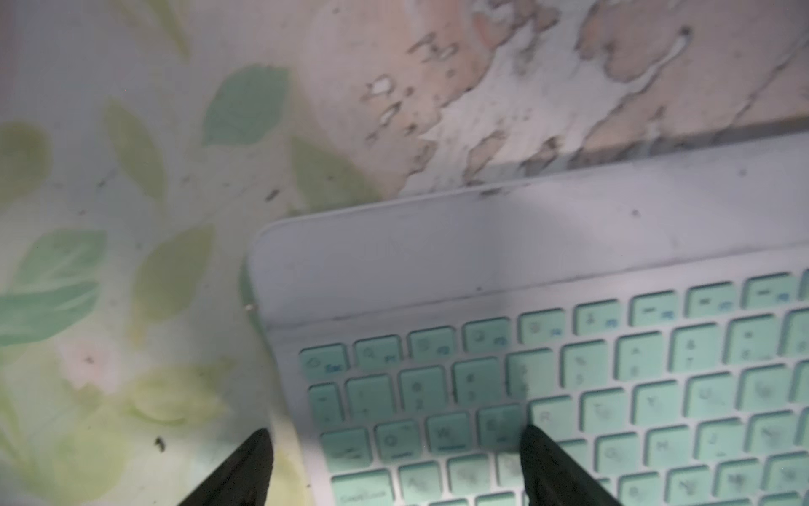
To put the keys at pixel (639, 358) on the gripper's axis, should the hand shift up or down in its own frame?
up
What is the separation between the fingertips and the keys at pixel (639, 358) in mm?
81
